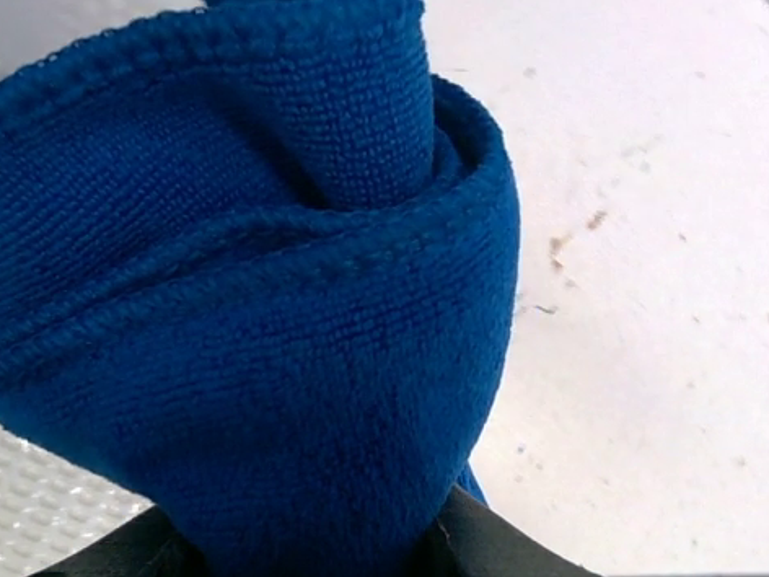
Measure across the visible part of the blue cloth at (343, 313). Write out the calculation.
True size ≈ 6.5 cm
Endpoints: (89, 468), (517, 209)
Size in the image = √((517 − 89)² + (468 − 209)²) = 500 px
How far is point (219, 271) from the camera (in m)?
0.071
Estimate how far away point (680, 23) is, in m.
0.417
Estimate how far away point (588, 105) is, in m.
0.403
